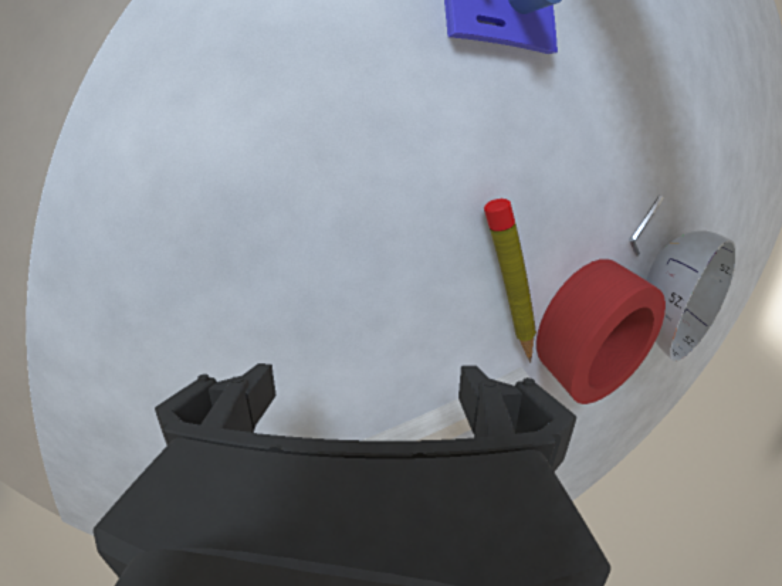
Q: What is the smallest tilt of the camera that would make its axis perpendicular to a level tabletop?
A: 31 degrees
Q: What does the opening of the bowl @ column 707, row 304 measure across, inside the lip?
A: 12.4 centimetres
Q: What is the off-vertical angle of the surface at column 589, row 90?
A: 90 degrees
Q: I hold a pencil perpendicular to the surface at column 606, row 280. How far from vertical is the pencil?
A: 90 degrees
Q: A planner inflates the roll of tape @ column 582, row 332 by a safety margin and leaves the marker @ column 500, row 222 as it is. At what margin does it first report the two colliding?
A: 0.9 centimetres
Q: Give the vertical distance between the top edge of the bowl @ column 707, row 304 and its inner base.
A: 5.7 centimetres
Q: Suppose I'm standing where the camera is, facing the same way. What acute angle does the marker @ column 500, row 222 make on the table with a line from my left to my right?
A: 66 degrees
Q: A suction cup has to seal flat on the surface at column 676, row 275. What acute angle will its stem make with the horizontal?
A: 11 degrees
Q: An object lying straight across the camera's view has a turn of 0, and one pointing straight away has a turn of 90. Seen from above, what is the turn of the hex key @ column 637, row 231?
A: 51 degrees
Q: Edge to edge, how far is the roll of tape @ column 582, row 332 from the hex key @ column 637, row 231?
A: 1.8 centimetres
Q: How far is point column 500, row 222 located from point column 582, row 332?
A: 9.6 centimetres
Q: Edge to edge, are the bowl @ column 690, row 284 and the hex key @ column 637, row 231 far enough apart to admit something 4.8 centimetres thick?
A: no
